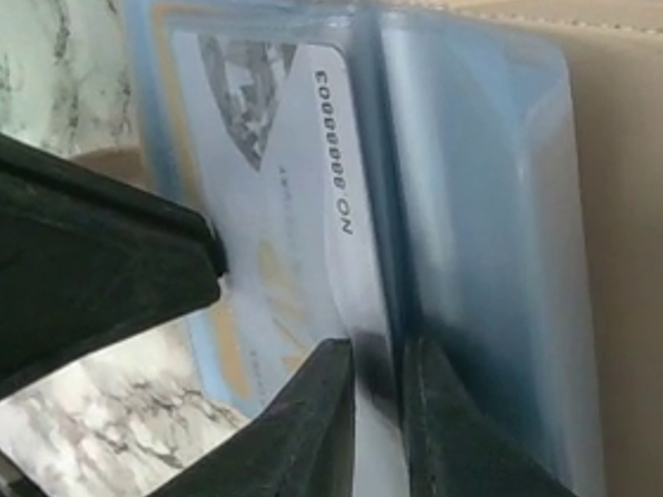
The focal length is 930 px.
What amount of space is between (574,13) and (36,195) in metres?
0.100

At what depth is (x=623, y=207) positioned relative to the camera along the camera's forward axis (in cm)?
11.0

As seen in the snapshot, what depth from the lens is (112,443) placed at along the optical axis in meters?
0.326

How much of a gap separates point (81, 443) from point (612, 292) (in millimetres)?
282

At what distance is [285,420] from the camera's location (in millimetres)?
106

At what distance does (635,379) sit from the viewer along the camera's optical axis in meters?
0.118

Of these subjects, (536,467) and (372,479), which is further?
(372,479)

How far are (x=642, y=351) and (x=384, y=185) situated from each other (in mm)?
44

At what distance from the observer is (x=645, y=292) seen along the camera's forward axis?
112 mm

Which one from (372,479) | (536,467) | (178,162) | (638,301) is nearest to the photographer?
(536,467)

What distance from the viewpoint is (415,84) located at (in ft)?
0.407

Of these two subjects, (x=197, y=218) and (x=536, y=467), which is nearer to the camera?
(x=536, y=467)

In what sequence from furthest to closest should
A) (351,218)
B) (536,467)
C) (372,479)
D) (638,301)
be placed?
(372,479), (351,218), (638,301), (536,467)

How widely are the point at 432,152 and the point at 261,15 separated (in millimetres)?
43

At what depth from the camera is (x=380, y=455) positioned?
15.8cm

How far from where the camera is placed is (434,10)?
12.3 cm

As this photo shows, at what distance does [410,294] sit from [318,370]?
23 millimetres

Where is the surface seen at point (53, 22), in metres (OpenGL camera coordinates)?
(-0.069, 0.057, -0.238)

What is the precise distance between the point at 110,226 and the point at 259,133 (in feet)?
0.110

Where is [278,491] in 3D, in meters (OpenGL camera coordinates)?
(-0.005, -0.022, -0.087)

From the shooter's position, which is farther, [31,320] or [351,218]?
[31,320]

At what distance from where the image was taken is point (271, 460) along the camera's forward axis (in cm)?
9.5

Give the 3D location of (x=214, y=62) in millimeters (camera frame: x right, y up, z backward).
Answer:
(-20, 33, -165)
